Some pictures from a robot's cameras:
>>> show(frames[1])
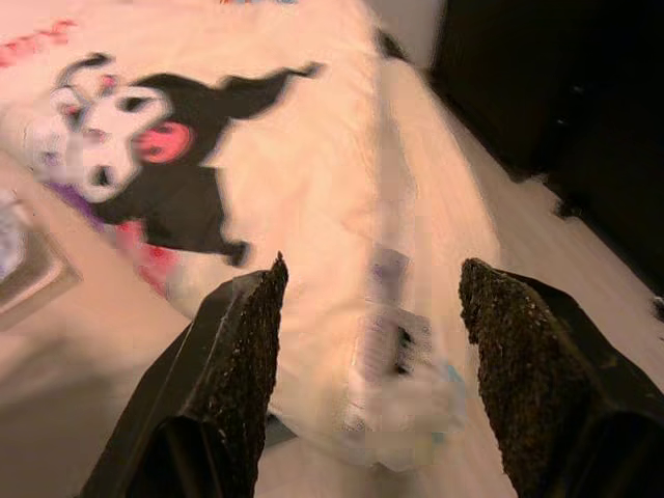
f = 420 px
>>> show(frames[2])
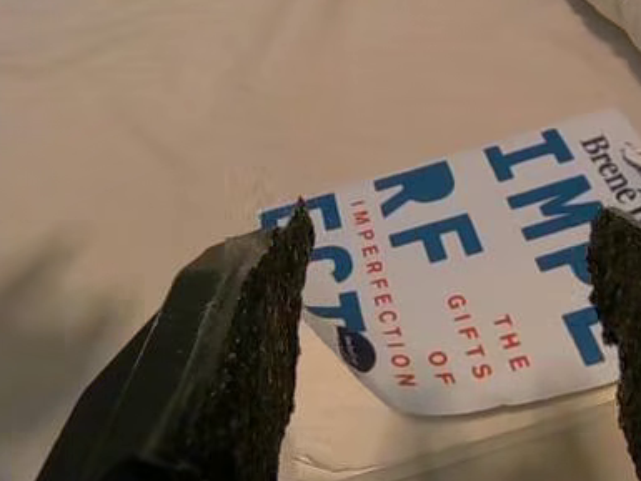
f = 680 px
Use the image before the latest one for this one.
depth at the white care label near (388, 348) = 0.273 meters.
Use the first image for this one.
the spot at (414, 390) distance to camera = 0.280 meters.
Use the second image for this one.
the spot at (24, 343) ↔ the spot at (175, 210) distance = 0.101 meters.
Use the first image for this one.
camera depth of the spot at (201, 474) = 0.062 meters.
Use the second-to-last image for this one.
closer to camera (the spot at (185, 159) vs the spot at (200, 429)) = The spot at (200, 429).
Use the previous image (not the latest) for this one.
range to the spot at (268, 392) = 0.090 meters.
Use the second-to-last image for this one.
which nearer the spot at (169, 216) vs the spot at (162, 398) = The spot at (162, 398).
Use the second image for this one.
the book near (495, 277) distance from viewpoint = 0.313 meters.
